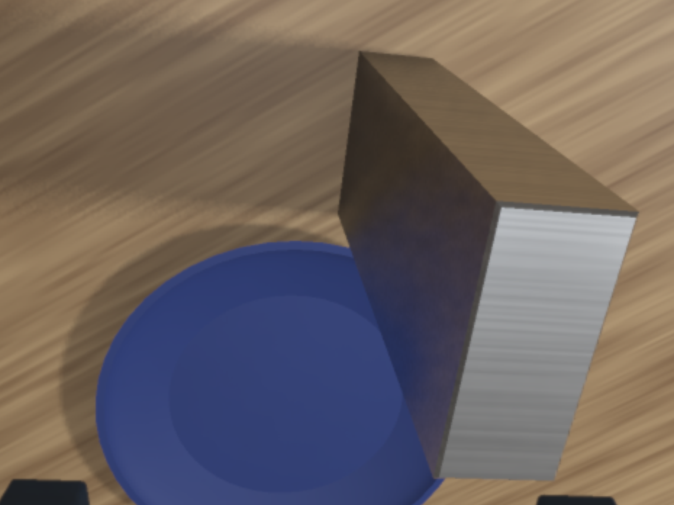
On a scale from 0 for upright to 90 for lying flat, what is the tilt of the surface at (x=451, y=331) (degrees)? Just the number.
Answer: 0
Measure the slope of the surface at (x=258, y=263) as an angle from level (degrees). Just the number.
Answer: 30
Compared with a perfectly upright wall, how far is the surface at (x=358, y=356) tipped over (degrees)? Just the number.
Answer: 90
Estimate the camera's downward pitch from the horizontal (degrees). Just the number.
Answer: 66
